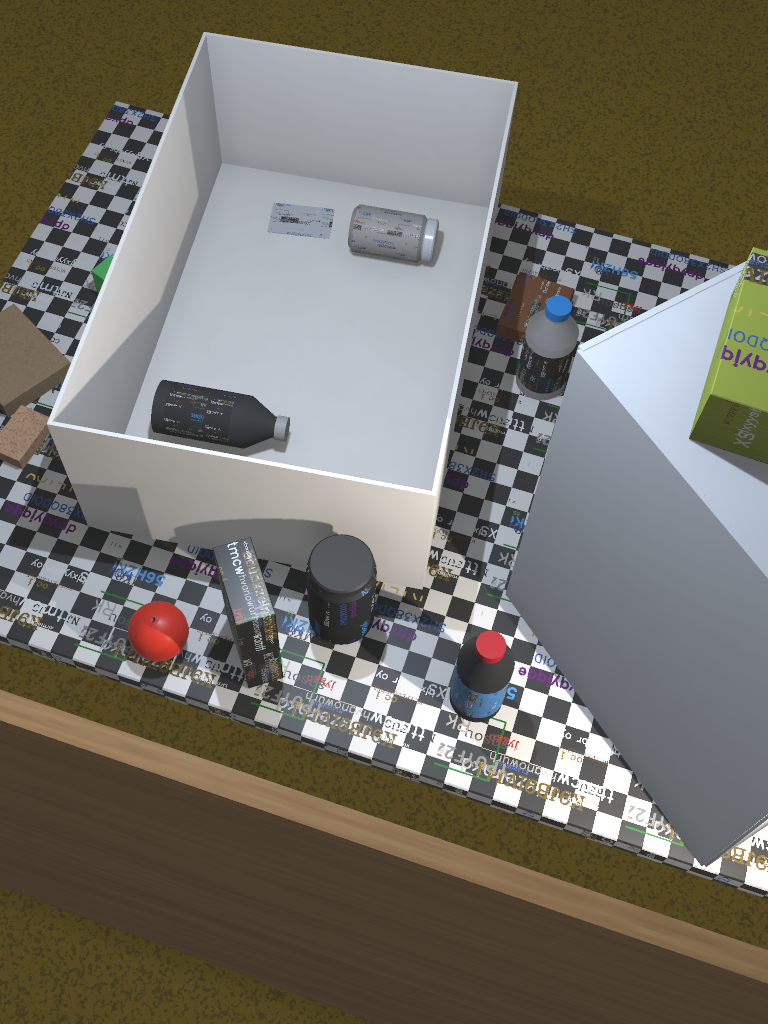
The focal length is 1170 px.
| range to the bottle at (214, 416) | 138 cm. |
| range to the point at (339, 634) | 128 cm. |
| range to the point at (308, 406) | 146 cm. |
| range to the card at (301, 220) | 161 cm. |
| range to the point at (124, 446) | 119 cm. |
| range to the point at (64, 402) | 121 cm. |
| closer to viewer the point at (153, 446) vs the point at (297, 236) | The point at (153, 446). |
